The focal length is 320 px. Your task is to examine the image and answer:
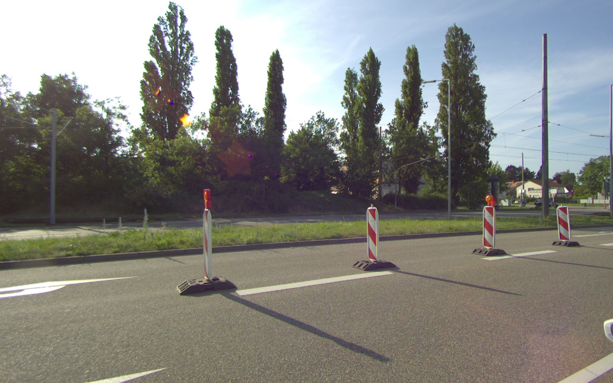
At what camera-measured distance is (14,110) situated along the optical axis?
2868 cm

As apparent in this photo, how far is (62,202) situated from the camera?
27.3m

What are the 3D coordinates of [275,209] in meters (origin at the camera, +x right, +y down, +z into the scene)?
(-2.73, 1.55, 28.37)

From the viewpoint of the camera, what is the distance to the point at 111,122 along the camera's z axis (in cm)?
2863

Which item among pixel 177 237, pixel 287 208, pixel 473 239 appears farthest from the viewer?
pixel 287 208

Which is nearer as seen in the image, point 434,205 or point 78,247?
point 78,247

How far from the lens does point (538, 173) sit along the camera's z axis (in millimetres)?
18962

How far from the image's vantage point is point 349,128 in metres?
57.4

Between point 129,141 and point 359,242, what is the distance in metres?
27.5

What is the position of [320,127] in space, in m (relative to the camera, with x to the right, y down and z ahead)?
(1.58, -7.11, 37.33)

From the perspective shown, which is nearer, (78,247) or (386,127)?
(78,247)

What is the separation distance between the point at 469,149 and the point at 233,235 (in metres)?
52.3

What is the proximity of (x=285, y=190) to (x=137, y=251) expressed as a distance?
23367mm

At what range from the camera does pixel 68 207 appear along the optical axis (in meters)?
26.8

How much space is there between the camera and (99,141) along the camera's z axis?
29844 millimetres

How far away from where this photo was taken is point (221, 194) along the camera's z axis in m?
29.4

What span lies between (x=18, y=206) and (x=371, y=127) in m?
45.3

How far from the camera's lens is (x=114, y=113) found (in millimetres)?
29365

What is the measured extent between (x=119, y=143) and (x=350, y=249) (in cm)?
2934

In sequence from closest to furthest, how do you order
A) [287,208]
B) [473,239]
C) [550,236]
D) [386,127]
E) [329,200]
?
[473,239] < [550,236] < [287,208] < [329,200] < [386,127]

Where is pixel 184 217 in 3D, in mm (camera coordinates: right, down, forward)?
(-8813, 1806, 23352)

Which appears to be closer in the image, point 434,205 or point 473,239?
point 473,239

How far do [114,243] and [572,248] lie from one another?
11855 mm
